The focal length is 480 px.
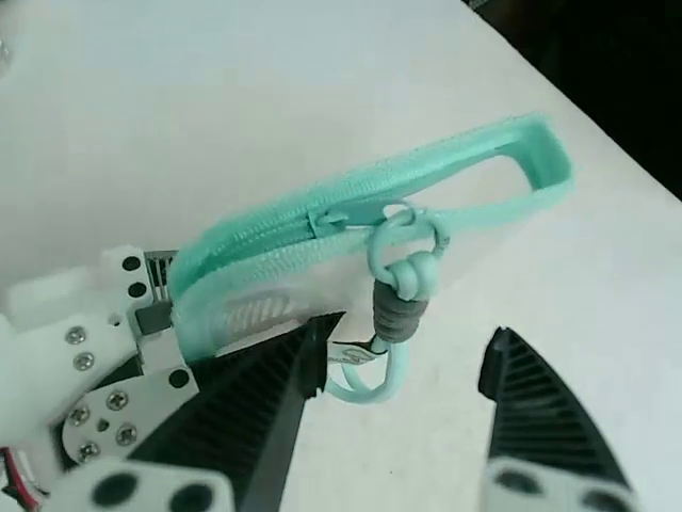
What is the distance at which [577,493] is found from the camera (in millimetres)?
78

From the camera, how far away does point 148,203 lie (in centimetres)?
34.0

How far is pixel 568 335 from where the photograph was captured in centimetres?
34.8

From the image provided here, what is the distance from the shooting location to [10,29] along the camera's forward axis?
364mm

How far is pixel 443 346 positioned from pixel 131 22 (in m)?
0.35

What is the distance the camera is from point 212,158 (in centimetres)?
35.9

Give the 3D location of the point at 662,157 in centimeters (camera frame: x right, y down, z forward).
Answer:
(41.6, -13.3, 64.7)

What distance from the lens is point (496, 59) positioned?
42.6cm

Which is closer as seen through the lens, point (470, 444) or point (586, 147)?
point (470, 444)

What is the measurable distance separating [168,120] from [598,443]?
35.7cm

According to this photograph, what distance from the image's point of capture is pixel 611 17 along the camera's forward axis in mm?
599

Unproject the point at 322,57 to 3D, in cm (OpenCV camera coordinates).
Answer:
(-2.5, -16.8, 40.5)

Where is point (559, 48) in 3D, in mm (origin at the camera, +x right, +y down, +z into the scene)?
(291, -291, 675)

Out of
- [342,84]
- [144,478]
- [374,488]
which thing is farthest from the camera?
[342,84]

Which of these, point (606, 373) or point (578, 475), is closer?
point (578, 475)

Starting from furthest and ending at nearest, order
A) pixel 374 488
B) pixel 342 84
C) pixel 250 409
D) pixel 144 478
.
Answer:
pixel 342 84 > pixel 374 488 > pixel 250 409 > pixel 144 478

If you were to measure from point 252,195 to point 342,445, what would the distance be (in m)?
0.18

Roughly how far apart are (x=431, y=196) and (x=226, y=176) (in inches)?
6.12

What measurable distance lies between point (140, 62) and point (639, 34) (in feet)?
1.85

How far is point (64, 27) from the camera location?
37.6 centimetres

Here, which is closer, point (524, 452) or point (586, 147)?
point (524, 452)

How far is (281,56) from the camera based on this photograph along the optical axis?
0.40m

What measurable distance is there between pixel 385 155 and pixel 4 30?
30.6 cm
